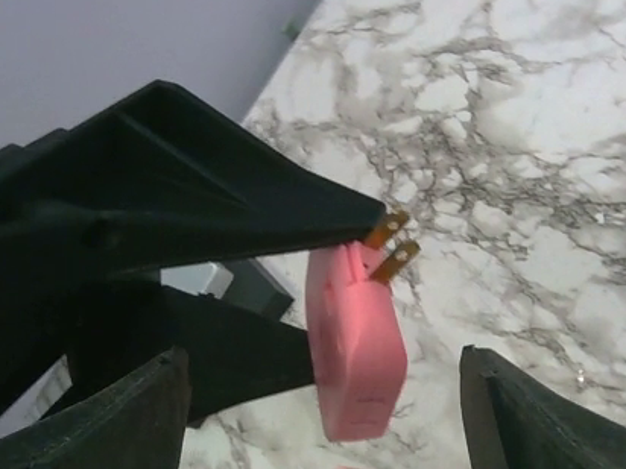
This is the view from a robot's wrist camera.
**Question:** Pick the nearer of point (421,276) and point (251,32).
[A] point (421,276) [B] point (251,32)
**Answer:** [A] point (421,276)

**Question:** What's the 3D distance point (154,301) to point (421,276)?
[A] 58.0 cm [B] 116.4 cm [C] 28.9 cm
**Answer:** [C] 28.9 cm

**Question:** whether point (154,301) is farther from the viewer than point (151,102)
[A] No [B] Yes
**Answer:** [B] Yes

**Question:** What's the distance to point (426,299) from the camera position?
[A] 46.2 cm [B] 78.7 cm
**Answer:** [A] 46.2 cm

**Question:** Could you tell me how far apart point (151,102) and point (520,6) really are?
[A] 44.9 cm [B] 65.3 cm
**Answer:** [A] 44.9 cm

